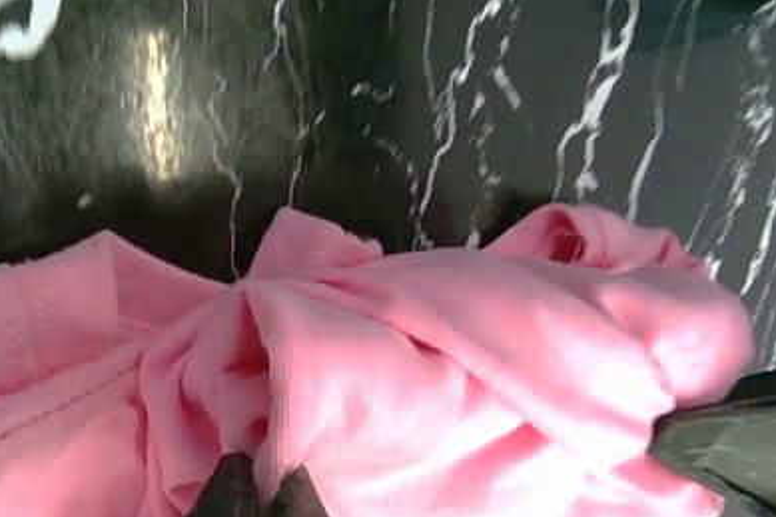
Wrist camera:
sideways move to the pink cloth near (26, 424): left by 5 cm
